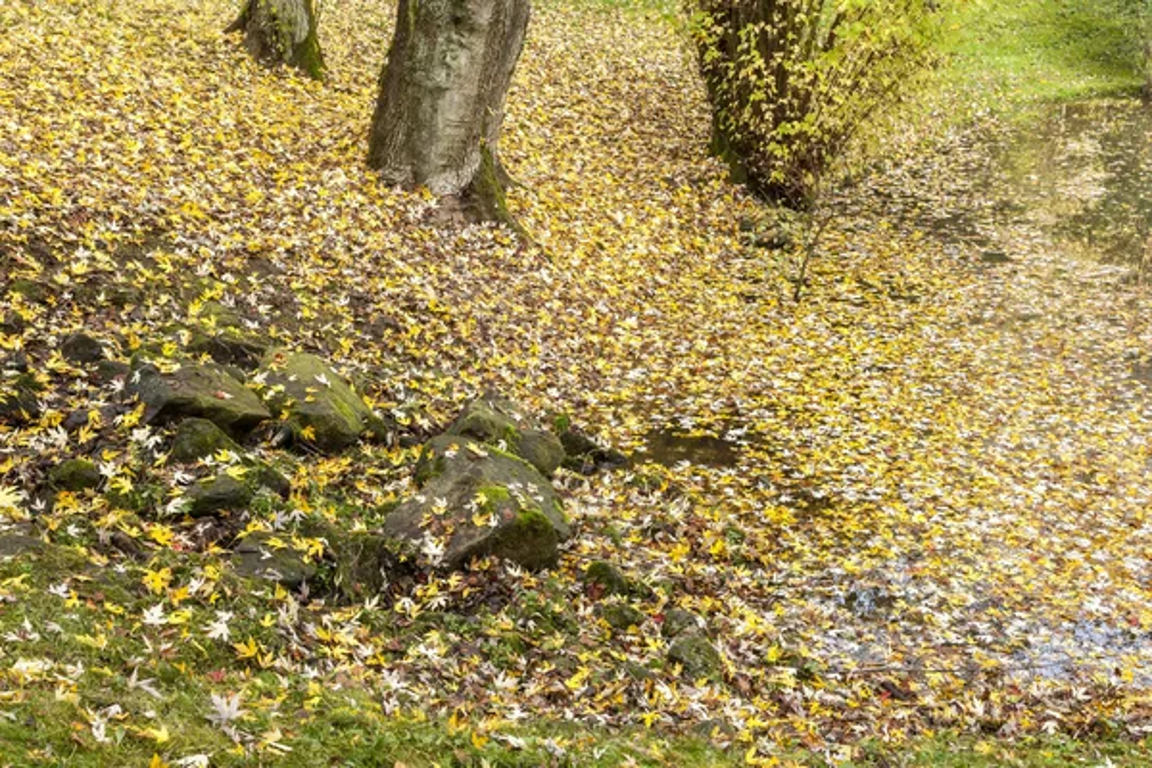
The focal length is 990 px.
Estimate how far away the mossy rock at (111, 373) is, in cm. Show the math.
Opposite edges: (94, 372), (129, 371)
True size ≈ 28.8 cm
Apparent size = √((129 − 94)² + (372 − 371)²) = 35 px
Distance from the camera = focal length × true size ÷ apparent size = 990 × 28.8 ÷ 35 = 814.6 cm
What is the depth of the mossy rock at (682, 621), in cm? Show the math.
Opposite edges: (661, 628), (704, 628)
True size ≈ 33.0 cm
Apparent size = 704 − 661 = 43 px
Distance from the camera = focal length × true size ÷ apparent size = 990 × 33.0 ÷ 43 = 759.8 cm
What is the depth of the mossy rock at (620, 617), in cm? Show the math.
Opposite edges: (604, 603), (637, 626)
True size ≈ 30.2 cm
Apparent size = √((637 − 604)² + (626 − 603)²) = 40 px
Distance from the camera = focal length × true size ÷ apparent size = 990 × 30.2 ÷ 40 = 747.5 cm
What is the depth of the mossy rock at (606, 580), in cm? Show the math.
Opposite edges: (585, 570), (629, 588)
True size ≈ 38.5 cm
Apparent size = √((629 − 585)² + (588 − 570)²) = 48 px
Distance from the camera = focal length × true size ÷ apparent size = 990 × 38.5 ÷ 48 = 794.1 cm
